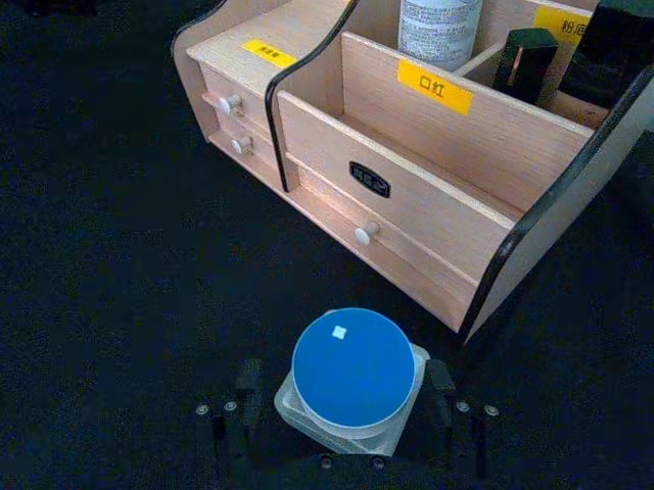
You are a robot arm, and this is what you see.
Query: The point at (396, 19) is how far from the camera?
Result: Depth: 28.3 centimeters.
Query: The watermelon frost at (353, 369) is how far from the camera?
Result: Depth: 16.5 centimeters.
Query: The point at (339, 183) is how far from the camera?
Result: Depth: 25.1 centimeters.
